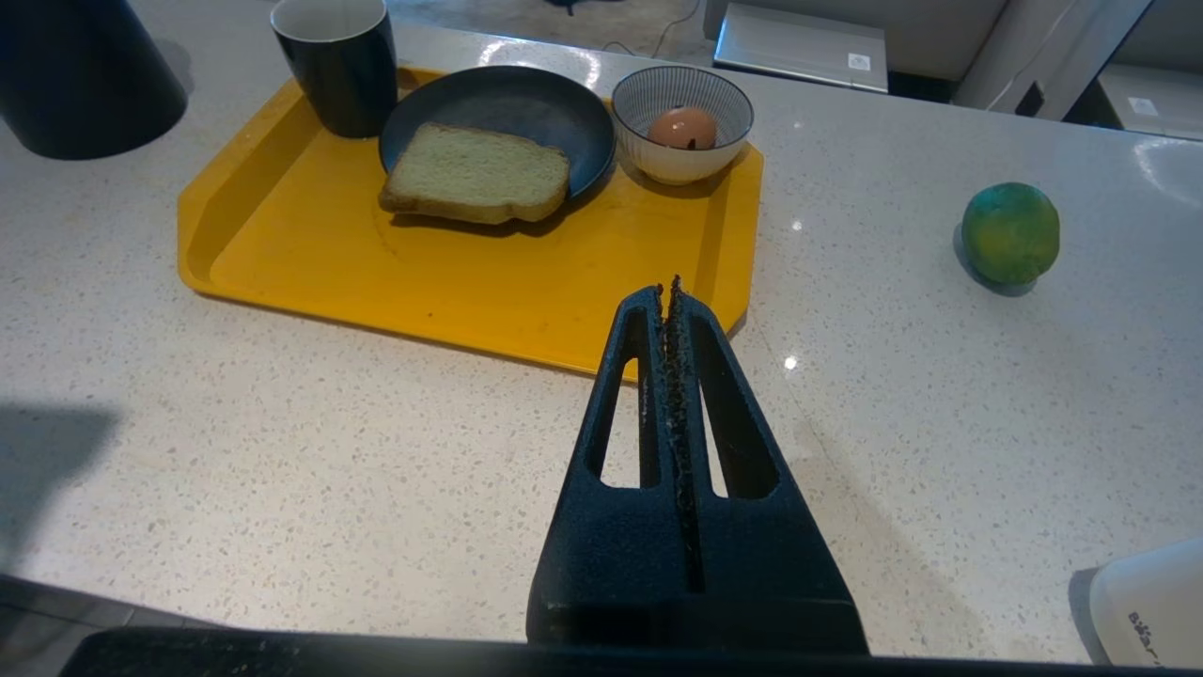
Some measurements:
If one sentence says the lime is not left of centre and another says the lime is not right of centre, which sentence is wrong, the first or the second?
the second

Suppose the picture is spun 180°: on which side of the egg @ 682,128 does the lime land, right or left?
left

